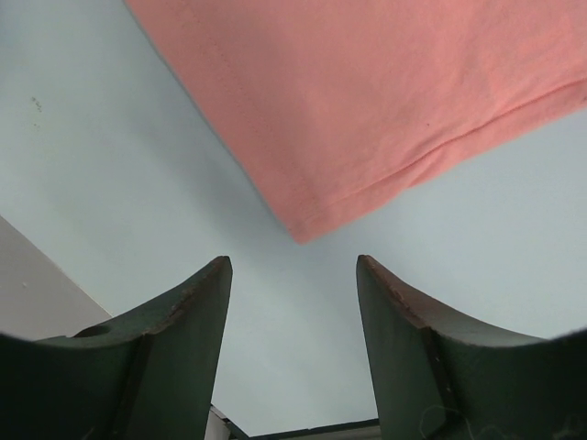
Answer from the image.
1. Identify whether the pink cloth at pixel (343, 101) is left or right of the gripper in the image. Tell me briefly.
Relative to the gripper, the pink cloth at pixel (343, 101) is on the right.
